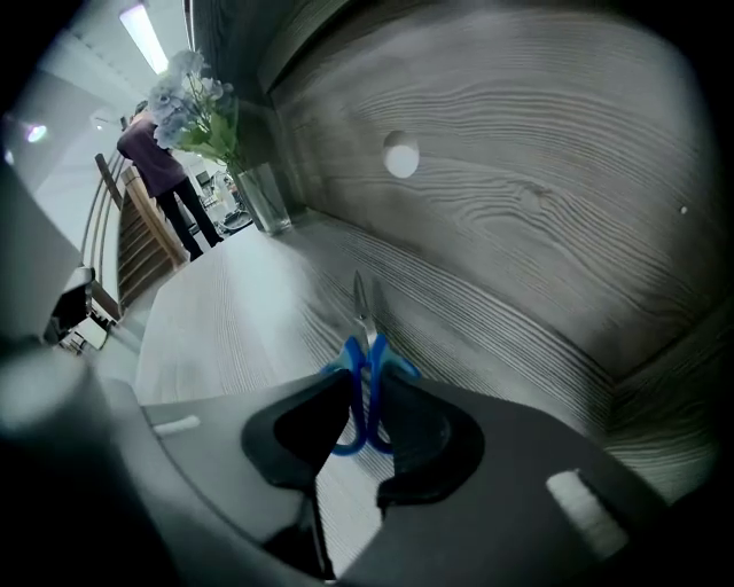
[request] Can you tell how far point (228, 250) is from the camera in millimetres? Answer in JSON.
[reply] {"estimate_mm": 324}
[request] What's the distance from my viewpoint to point (474, 374) in millimetres? Answer in JSON.
[reply] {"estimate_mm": 111}
[request] How far does the camera sit from point (506, 343) in millimetres? Answer in JSON.
[reply] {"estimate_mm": 120}
